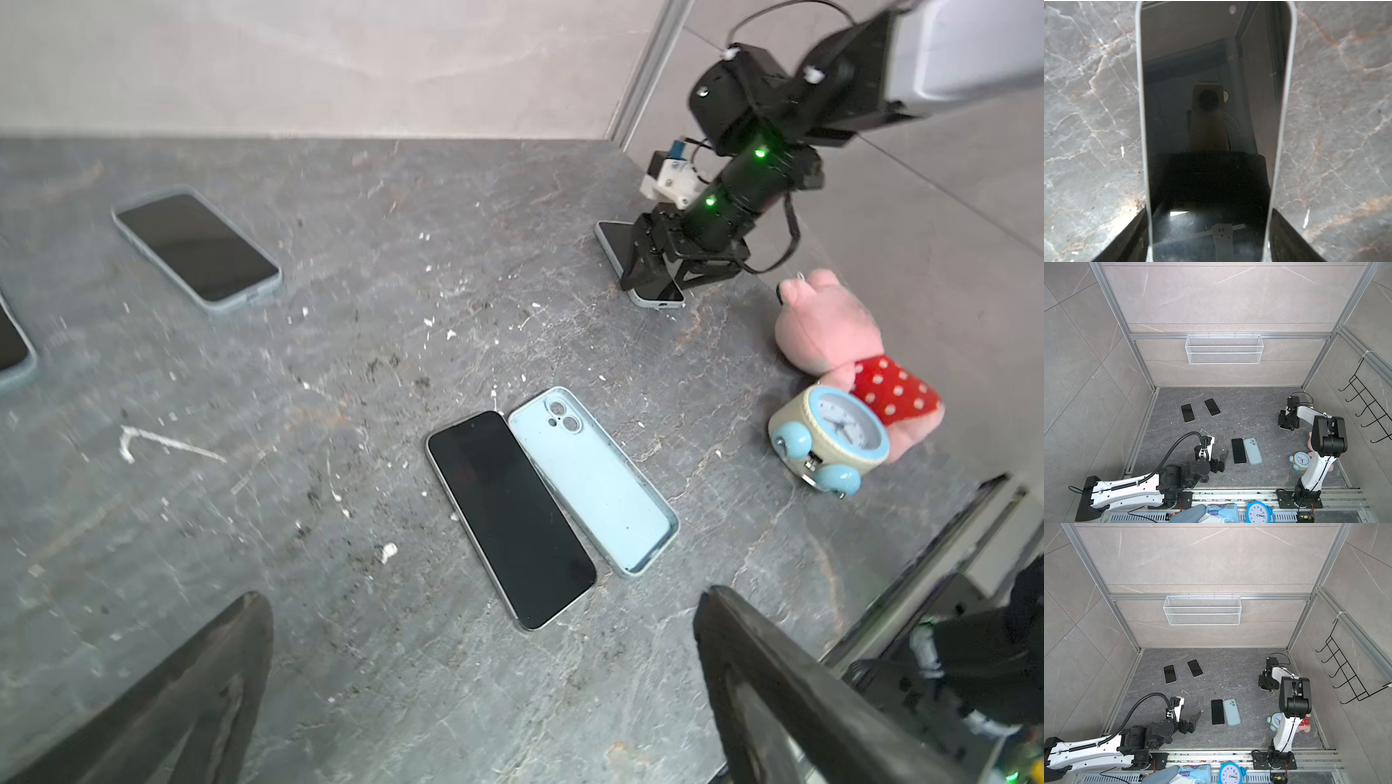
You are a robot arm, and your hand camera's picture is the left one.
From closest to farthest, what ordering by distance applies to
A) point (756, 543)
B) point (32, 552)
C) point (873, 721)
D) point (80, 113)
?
point (873, 721)
point (32, 552)
point (756, 543)
point (80, 113)

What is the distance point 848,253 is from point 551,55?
0.508 m

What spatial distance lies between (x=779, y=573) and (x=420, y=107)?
68.1 centimetres

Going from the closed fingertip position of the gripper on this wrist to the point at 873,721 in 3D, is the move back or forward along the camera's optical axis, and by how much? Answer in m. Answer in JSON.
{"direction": "back", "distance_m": 0.029}

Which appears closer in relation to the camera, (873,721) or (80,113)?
(873,721)

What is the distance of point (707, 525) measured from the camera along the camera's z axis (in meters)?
0.387

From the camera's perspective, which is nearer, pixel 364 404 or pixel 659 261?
pixel 364 404

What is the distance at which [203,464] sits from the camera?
11.08 inches

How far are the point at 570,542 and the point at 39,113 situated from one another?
2.162 feet

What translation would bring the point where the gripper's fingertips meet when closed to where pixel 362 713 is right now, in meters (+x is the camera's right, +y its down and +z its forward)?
(-0.079, 0.116, 0.144)

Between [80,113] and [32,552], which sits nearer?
[32,552]

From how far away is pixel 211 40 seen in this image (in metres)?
0.442

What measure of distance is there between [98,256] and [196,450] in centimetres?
21.0

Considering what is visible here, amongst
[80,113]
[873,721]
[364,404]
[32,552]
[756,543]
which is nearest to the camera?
[873,721]

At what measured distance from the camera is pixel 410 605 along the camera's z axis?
27.7 centimetres

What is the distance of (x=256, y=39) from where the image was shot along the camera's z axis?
461 mm

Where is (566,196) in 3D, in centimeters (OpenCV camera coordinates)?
(6.2, -27.1, 64.5)

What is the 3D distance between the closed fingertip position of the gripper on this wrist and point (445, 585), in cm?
21.3

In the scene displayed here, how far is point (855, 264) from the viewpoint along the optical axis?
24.68 inches

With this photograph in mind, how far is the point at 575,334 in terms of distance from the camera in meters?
0.473

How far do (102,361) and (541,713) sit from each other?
37.6 cm

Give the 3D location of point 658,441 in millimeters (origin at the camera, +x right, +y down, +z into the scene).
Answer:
(125, 41, 424)

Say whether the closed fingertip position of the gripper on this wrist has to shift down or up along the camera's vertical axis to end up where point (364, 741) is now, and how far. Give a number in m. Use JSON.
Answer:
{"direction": "down", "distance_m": 0.126}

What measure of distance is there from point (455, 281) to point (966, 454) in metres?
0.651

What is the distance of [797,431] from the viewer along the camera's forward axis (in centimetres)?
42.7

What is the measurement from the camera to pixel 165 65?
0.435 m

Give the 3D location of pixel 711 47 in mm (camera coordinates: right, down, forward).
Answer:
(295, -508, 697)
